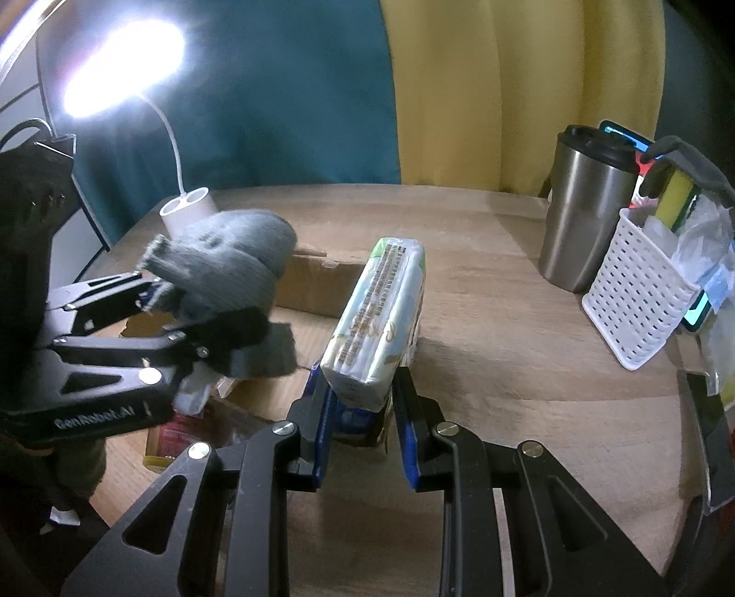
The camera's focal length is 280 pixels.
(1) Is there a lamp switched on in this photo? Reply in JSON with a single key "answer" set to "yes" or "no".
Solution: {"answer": "yes"}
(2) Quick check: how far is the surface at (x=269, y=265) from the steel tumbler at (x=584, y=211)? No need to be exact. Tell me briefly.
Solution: Somewhere around 0.26 m.
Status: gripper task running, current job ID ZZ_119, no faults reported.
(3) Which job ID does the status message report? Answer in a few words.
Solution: ZZ_119
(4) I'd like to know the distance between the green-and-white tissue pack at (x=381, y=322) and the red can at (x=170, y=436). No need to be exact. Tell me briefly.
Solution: Approximately 0.17 m.
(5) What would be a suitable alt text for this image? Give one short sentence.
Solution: Black grippers hold a pack and a grey cloth above a table.
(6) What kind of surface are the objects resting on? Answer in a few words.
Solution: A light wooden tabletop
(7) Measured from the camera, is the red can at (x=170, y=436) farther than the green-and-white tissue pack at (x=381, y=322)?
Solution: yes
